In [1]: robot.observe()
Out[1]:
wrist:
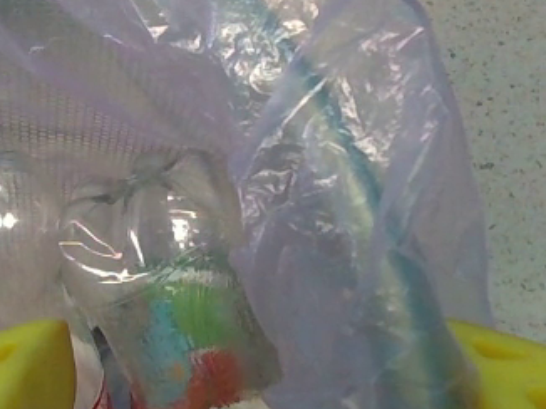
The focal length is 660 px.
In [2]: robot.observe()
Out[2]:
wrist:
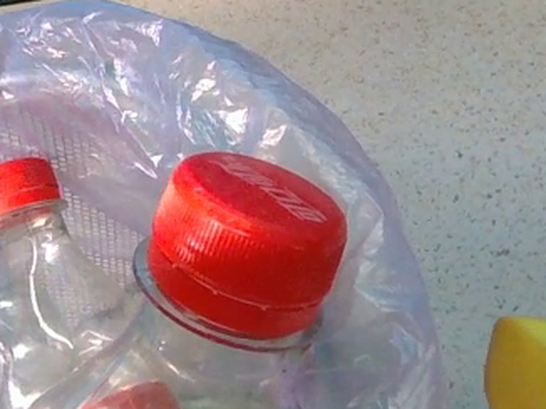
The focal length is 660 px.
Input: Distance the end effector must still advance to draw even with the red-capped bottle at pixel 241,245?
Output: about 8 mm
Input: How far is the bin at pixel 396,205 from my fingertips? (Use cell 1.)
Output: about 31 mm
